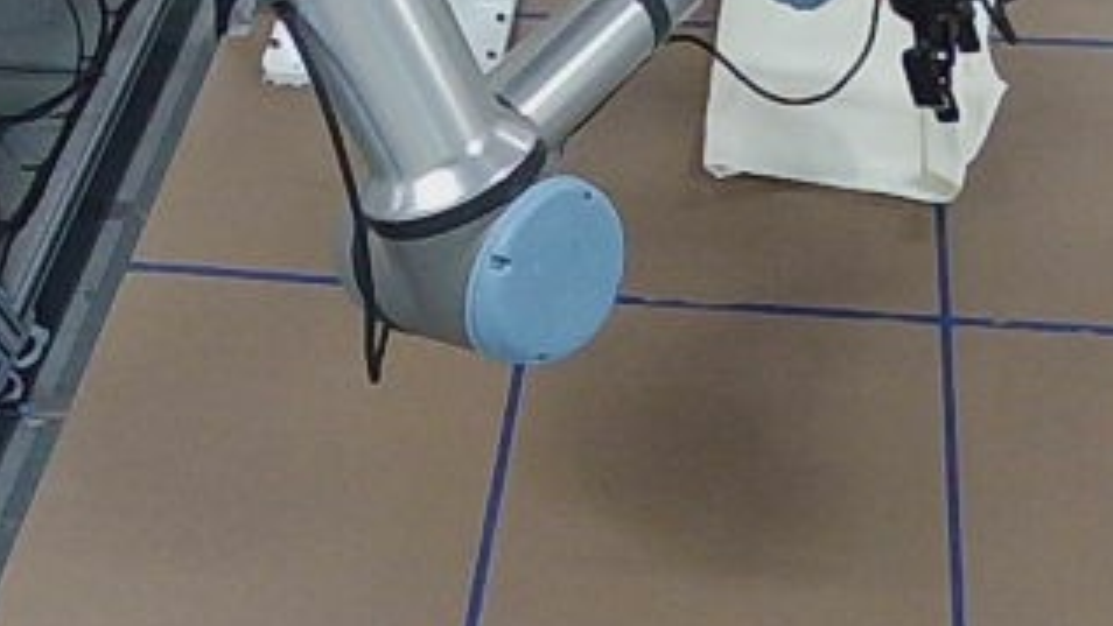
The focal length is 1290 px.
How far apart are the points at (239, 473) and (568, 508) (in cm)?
29.5
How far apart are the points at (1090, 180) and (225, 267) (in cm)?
87.8
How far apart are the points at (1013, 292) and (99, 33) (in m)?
1.970
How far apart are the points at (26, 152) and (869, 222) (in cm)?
174.5
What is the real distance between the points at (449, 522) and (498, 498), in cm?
4.6
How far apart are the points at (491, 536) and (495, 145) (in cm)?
46.1
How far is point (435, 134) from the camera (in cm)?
72.7
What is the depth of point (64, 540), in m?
1.101
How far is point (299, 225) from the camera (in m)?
1.305
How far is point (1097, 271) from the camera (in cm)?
127.4
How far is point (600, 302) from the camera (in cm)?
80.2
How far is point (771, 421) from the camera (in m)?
1.175
